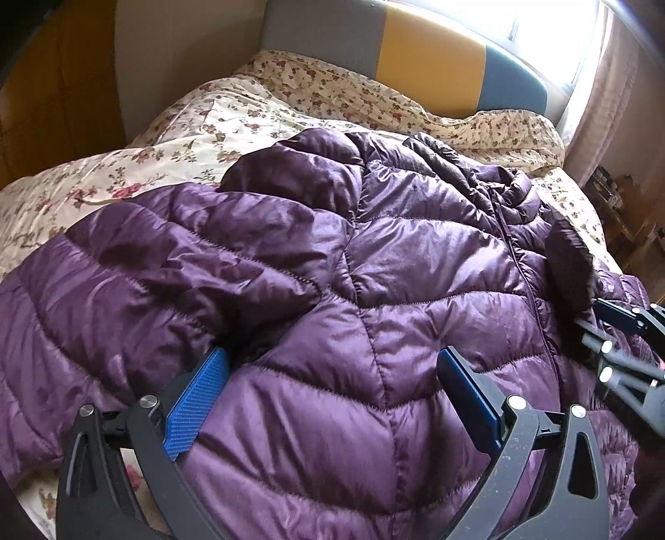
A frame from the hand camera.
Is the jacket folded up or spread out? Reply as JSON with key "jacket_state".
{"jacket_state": "spread out"}
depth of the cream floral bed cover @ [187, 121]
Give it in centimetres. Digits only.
32.6
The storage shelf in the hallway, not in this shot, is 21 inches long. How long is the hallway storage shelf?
The hallway storage shelf is 21 inches long.
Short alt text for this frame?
Grippers over a puffer jacket on a bed
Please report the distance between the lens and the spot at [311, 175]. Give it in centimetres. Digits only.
15.5
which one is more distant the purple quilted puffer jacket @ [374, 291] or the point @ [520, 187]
point @ [520, 187]
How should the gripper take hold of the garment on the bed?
Pinch the fabric gently, avoid snagging
